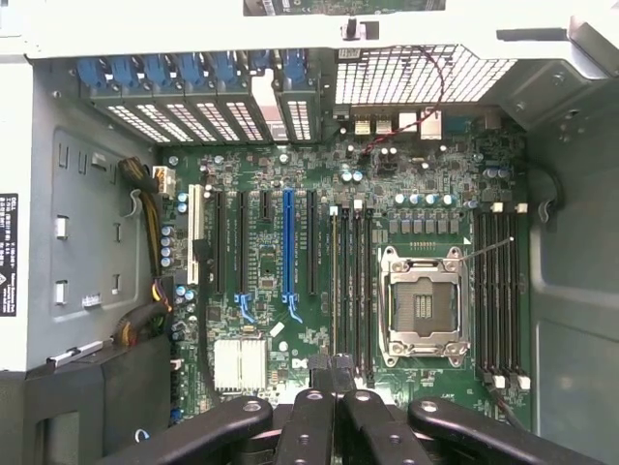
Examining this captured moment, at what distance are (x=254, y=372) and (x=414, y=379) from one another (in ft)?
0.449

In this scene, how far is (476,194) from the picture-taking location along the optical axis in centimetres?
33.0

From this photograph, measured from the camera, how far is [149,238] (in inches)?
12.99

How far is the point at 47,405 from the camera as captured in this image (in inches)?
7.82

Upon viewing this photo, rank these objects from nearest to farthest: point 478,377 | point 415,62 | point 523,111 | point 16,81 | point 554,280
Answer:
point 16,81 < point 415,62 < point 523,111 < point 554,280 < point 478,377

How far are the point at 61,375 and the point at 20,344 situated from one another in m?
0.026

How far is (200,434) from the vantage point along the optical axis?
0.086 metres

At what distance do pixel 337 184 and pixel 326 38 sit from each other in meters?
0.157

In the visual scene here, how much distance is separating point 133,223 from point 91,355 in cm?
10.9

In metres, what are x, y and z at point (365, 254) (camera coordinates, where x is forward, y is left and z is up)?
(0.329, -0.049, -0.015)

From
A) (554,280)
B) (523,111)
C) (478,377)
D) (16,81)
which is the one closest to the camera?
(16,81)

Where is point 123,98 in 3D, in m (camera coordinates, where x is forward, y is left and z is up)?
(0.239, 0.117, 0.088)

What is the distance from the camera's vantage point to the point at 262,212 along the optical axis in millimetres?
329

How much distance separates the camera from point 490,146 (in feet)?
1.090

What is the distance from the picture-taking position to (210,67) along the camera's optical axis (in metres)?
0.227

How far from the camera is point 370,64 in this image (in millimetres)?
238

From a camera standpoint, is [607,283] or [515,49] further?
[607,283]

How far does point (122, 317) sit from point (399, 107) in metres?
0.270

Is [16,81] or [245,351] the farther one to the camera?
[245,351]

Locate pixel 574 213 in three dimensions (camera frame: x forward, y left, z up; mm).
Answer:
(274, -193, 17)

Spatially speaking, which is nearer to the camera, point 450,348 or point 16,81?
point 16,81

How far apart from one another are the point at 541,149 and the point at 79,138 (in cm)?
34.3

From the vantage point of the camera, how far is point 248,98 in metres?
0.240
